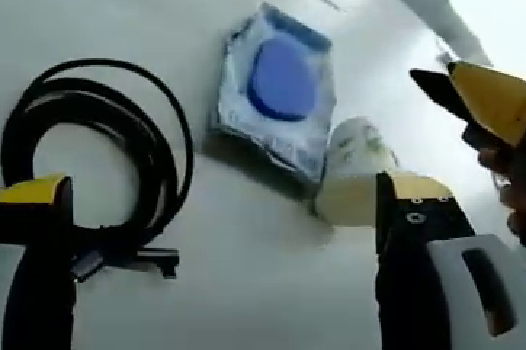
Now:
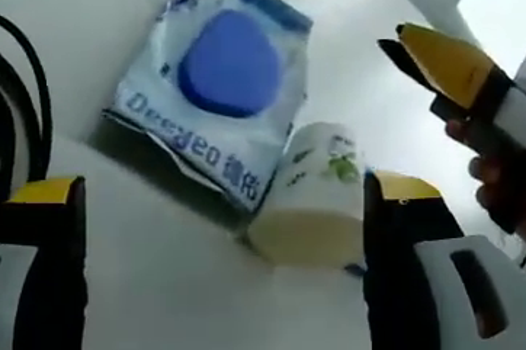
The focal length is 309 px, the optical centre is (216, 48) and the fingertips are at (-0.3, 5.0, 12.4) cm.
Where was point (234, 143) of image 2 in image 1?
[297, 139]
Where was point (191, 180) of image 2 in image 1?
[276, 167]
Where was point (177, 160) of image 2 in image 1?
[269, 154]
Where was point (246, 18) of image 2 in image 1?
[283, 43]
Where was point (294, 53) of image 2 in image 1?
[321, 68]
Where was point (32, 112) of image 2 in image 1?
[164, 140]
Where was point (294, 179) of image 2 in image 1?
[344, 157]
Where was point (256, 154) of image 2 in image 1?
[312, 146]
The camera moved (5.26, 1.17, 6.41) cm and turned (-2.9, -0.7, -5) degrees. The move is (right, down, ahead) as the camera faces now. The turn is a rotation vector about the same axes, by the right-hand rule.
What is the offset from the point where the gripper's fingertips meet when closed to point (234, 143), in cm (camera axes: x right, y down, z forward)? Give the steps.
In image 1: (297, 139)
Lens distortion: too large to triangulate
Depth by eye ≈ 18.1 cm
Right of the camera = (x − centre x) × depth / focal length = (234 − 216) × 18.1 / 309 = 1.1 cm
Down from the camera = (y − centre y) × depth / focal length = (143 − 48) × 18.1 / 309 = 5.6 cm
Offset = (right, down, depth) − fingertips = (1.1, 5.6, 18.1) − (-0.3, 5.0, 12.4) = (1.4, 0.6, 5.7) cm
Is that point where the fingertips would close? no
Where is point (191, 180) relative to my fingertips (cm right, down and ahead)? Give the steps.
In image 1: (276, 167)
Lens distortion: too large to triangulate
Depth by eye ≈ 16.7 cm
Right of the camera ≈ -1.5 cm
Down from the camera ≈ 7.7 cm
Offset = (right, down, depth) − fingertips = (-1.5, 7.7, 16.7) − (-0.3, 5.0, 12.4) = (-1.2, 2.7, 4.3) cm
Is that point where the fingertips would close? no
